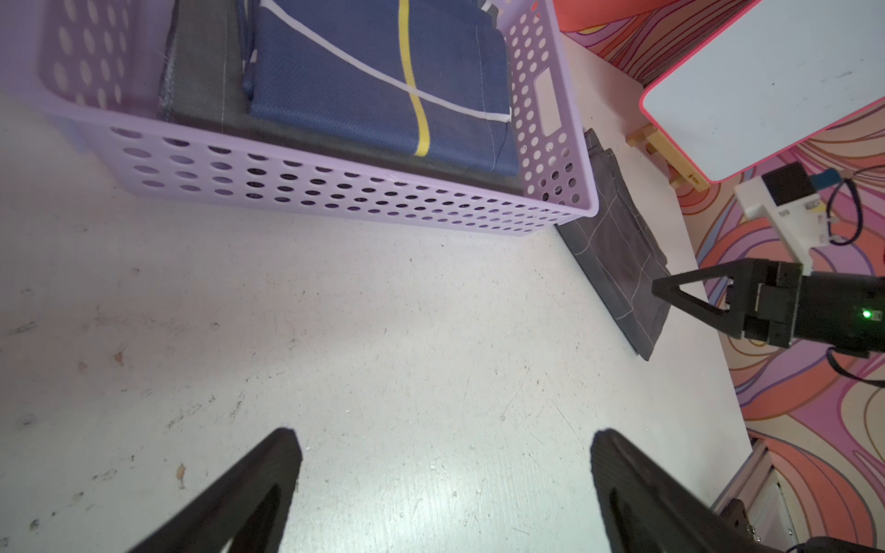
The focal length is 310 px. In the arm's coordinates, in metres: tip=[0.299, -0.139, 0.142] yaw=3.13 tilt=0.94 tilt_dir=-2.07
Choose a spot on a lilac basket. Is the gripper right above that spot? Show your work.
Lilac basket: at (84, 50)
Going straight down, the gripper lands at: (333, 415)
Error right in the image ≈ -0.132 m
Error up in the image ≈ 0.139 m
Image right, in the arm's axes = (cos(yaw), sin(yaw)) = (cos(3.13), sin(3.13)) = (-1.000, 0.012)
Image up, in the arm's axes = (-sin(yaw), cos(yaw)) = (-0.012, -1.000)
Move = error right × image right + error up × image up = -0.132 × (-1.000, 0.012) + 0.139 × (-0.012, -1.000) = (0.130, -0.141) m
Goal = tip + move = (0.299, -0.139) + (0.130, -0.141) = (0.429, -0.280) m
Distance to move = √(0.130² + (-0.141)²) = 0.192 m
Lined up (within 0.02 m)? 0.192 ≥ 0.02, so no
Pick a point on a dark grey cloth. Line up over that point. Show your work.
Dark grey cloth: at (613, 244)
Going straight down, the gripper lands at: (333, 415)
Error right in the image ≈ 0.345 m
Error up in the image ≈ 0.185 m
Image right, in the arm's axes = (cos(yaw), sin(yaw)) = (cos(3.13), sin(3.13)) = (-1.000, 0.012)
Image up, in the arm's axes = (-sin(yaw), cos(yaw)) = (-0.012, -1.000)
Move = error right × image right + error up × image up = 0.345 × (-1.000, 0.012) + 0.185 × (-0.012, -1.000) = (-0.347, -0.181) m
Goal = tip + move = (0.299, -0.139) + (-0.347, -0.181) = (-0.048, -0.320) m
Distance to move = √((-0.347)² + (-0.181)²) = 0.391 m
Lined up already (within 0.02 m)? 0.391 ≥ 0.02, so no
